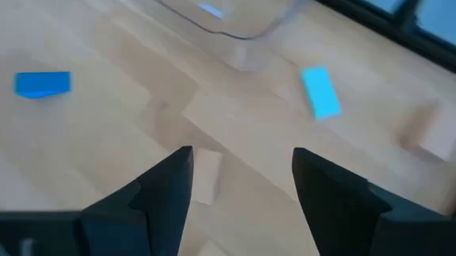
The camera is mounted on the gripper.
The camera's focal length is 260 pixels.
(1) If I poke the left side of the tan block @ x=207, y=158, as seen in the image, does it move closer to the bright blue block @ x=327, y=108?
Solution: Yes.
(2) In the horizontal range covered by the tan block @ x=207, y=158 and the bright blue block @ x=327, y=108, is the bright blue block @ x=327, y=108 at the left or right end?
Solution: Right.
